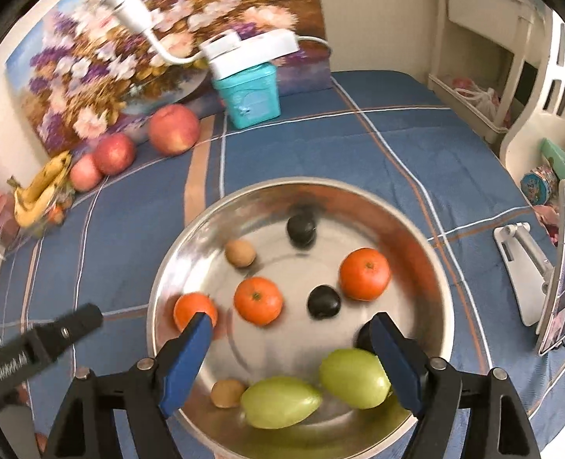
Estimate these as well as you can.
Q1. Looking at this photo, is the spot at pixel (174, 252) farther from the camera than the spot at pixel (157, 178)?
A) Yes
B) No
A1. B

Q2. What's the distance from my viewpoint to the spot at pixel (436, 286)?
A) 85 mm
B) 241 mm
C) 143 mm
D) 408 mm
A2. C

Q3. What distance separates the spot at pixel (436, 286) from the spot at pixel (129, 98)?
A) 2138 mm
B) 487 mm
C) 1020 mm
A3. B

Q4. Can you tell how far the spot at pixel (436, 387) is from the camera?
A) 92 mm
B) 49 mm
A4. B

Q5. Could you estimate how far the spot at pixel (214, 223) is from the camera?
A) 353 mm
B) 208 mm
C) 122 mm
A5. B

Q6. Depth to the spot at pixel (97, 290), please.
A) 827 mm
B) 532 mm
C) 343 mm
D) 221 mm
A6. D

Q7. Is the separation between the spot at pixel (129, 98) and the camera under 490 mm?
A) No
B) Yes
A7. B

